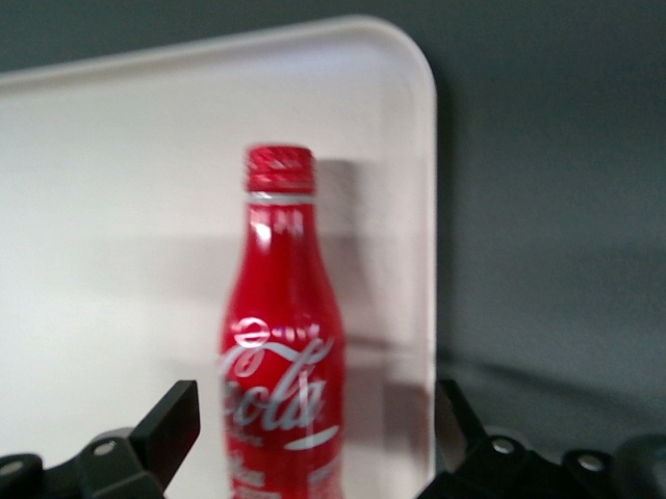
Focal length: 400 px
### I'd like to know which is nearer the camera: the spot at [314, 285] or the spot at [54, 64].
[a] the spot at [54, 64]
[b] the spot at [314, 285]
b

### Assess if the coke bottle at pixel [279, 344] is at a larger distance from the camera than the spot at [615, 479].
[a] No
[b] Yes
b

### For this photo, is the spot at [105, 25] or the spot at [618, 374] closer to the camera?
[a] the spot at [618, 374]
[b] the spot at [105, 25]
a

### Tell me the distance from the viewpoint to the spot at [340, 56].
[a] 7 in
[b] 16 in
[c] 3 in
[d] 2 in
a

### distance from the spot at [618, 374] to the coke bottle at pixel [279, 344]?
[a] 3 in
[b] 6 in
b

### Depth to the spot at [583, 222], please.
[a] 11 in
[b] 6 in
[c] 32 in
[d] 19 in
b

